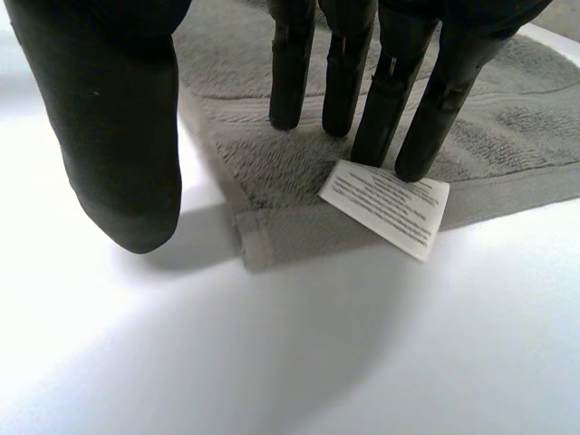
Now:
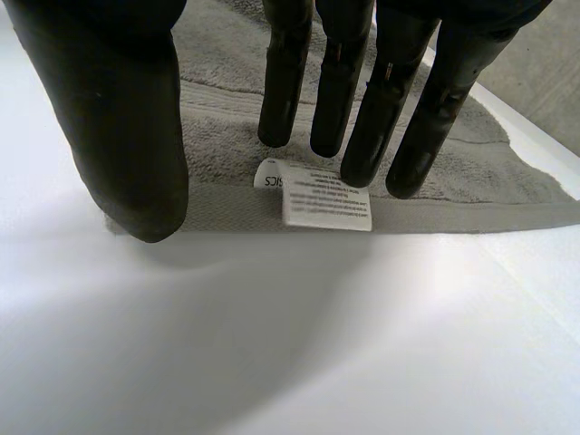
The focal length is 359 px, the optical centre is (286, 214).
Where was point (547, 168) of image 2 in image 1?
out of view
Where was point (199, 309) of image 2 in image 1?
[354, 336]
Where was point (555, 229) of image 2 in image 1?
out of view
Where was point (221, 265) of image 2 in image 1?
[359, 286]
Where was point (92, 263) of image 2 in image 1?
[243, 308]
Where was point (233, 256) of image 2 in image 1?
[366, 274]
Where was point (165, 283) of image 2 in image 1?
[314, 315]
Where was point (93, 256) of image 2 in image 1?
[241, 301]
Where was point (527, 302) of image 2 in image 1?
out of view
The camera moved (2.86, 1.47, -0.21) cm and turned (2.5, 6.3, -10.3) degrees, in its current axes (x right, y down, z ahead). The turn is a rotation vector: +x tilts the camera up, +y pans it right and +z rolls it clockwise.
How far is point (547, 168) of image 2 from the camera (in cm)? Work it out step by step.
In image 1: out of view, so can't triangulate
Depth by eye ≈ 44.6 cm
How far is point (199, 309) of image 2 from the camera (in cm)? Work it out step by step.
In image 1: (354, 336)
Lens distortion: small
Corrected for the turn = (354, 336) rotated by (-2.5, -6.3, 10.3) degrees = (290, 359)
Shift in x = 290 − 199 = 91 px
Pixels from centre = 290 − 286 = 4 px
Depth = (focal length × move right − pixels from centre × move ahead) ÷ shift = (359 × 2.86 − 4 × (-0.21)) ÷ 91 = (1026.74 − (-0.84)) ÷ 91 = 1027.58 ÷ 91 = 11.3 cm
